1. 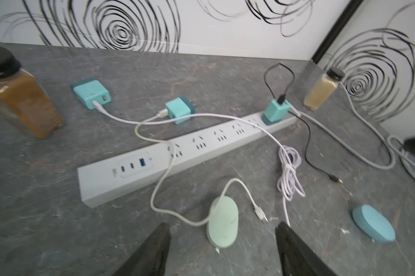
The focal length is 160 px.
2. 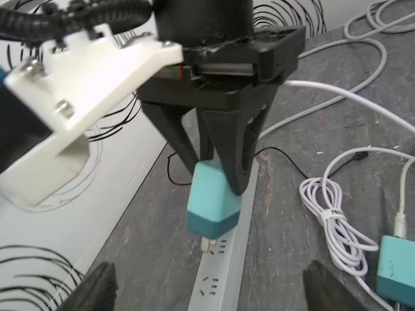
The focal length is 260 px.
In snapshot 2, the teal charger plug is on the right.
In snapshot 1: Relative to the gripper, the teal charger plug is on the right.
